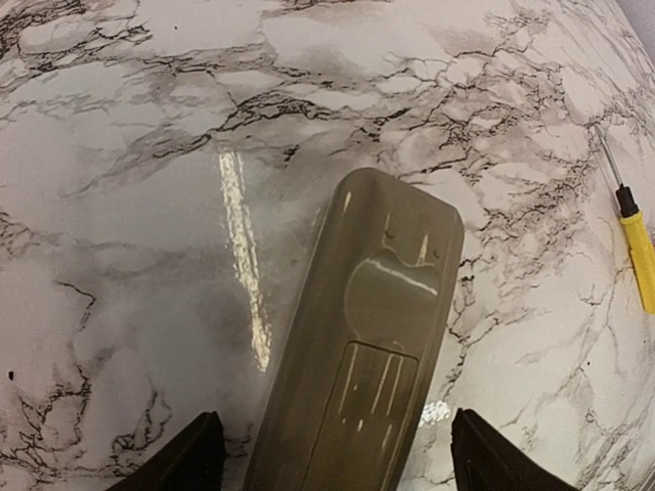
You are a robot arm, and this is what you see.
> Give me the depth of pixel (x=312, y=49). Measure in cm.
Close to 12.9 centimeters.
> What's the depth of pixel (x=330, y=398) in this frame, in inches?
3.5 inches from the camera.
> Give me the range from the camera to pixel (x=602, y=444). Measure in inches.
Maybe 6.0 inches.
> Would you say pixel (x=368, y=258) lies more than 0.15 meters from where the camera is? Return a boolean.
False
